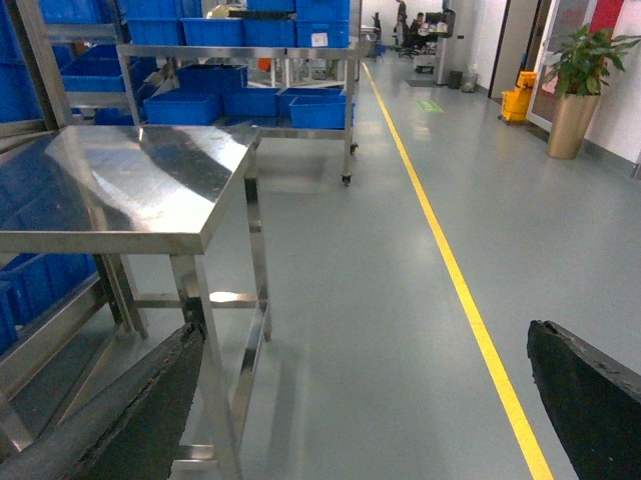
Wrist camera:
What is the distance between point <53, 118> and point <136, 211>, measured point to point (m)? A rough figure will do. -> Approximately 0.68 meters.
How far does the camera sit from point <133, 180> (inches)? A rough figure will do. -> 30 inches, roughly.
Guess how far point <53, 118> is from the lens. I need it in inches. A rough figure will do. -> Close to 43 inches.
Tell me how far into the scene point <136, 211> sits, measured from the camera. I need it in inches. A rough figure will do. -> Somewhere near 26 inches.
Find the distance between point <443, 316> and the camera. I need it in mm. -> Maybe 1647 millimeters.
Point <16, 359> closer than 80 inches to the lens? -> Yes.
